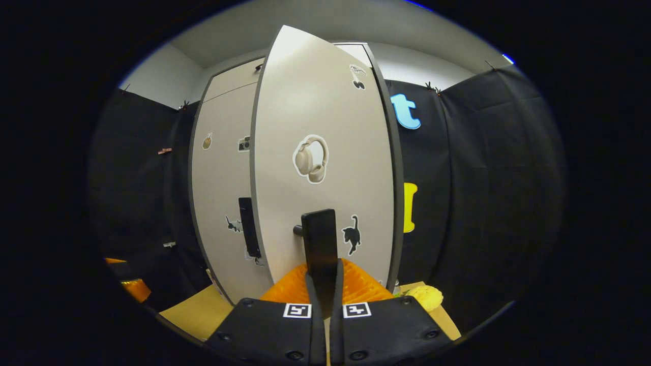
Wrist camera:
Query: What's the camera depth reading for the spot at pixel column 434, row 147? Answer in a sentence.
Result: By my estimate, the spot at pixel column 434, row 147 is 21.4in from the camera.
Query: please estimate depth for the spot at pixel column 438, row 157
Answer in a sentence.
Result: The distance from the camera to the spot at pixel column 438, row 157 is 21.5in.
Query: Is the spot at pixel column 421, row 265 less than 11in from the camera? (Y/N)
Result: N
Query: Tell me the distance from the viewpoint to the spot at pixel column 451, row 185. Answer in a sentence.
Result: The camera's distance to the spot at pixel column 451, row 185 comes out to 21.1in.
